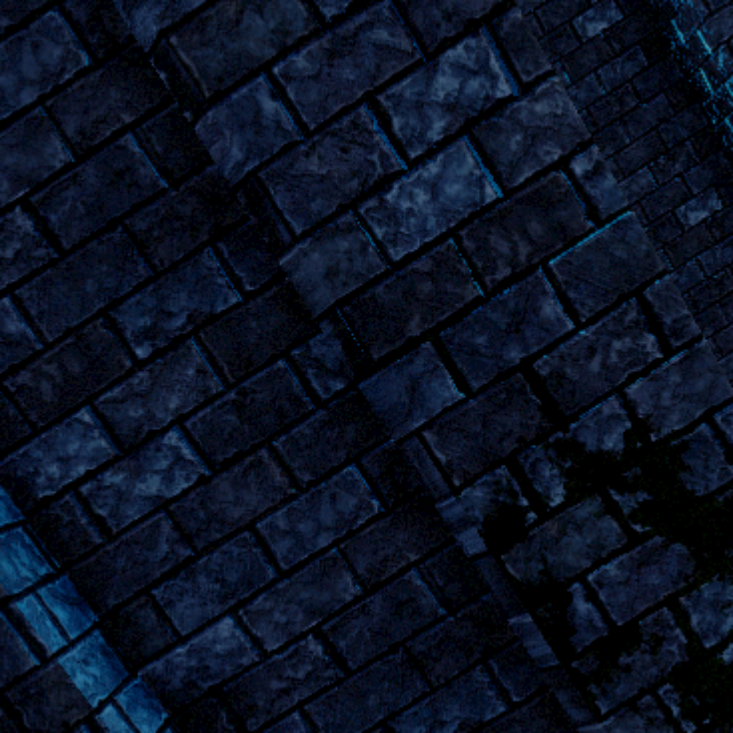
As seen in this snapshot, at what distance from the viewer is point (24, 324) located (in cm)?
202

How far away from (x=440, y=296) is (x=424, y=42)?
600mm

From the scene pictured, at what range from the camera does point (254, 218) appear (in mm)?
1712

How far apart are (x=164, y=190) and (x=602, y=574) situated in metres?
1.63

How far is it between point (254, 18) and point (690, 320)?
1.29 m

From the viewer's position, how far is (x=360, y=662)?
1.90 m

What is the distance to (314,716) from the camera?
1908 millimetres

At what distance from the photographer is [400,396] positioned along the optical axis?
1633 millimetres

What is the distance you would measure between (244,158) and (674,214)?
4.12 meters

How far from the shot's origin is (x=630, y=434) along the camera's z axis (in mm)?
1582

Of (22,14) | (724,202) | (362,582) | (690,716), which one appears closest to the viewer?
(690,716)

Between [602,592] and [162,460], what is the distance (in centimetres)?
132

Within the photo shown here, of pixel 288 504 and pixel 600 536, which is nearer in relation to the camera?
pixel 600 536

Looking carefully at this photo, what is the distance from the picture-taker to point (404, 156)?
1.65 metres

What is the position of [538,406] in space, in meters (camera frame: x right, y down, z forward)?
(0.45, 0.11, 1.60)

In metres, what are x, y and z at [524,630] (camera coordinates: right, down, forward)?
(0.43, 0.71, 1.61)

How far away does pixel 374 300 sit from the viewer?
165 centimetres

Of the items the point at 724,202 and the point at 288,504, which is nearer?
the point at 288,504

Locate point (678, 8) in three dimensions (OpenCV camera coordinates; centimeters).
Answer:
(218, -244, 458)

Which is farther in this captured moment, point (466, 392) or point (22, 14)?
point (22, 14)

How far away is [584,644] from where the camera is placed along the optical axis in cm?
157

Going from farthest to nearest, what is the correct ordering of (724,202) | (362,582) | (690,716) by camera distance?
(724,202), (362,582), (690,716)

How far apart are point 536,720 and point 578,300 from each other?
1.31m
